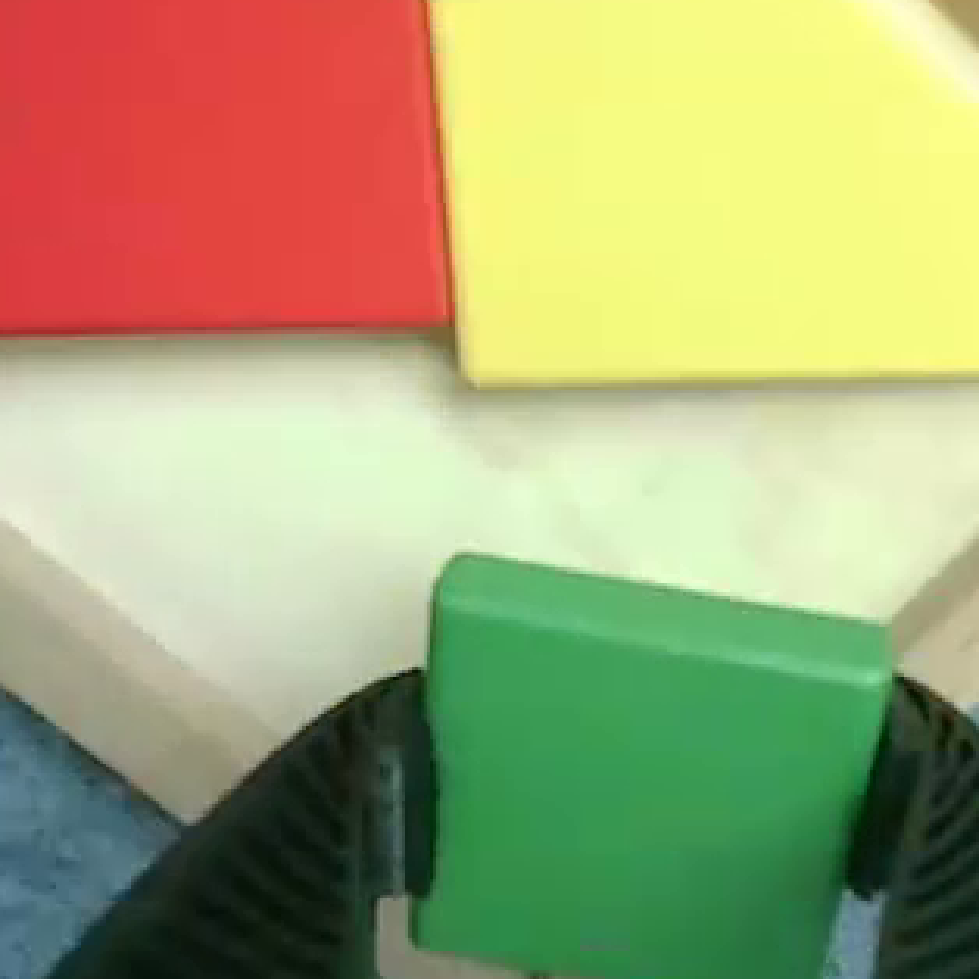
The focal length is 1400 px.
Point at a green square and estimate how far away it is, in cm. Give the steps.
Pixel: (653, 749)
Edges: (437, 752), (852, 824)
Apparent size = √((852 − 437)² + (824 − 752)²) = 421 px
Real size ≈ 3.4 cm
Distance = focal length × real size ÷ apparent size = 1400 × 3.4 ÷ 421 = 11.3 cm
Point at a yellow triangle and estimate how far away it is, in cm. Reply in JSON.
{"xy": [737, 163], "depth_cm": 12.2}
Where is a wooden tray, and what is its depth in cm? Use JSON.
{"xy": [176, 544], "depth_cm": 14.2}
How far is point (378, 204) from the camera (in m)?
0.123
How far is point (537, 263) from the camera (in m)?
0.124
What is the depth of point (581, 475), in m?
0.138
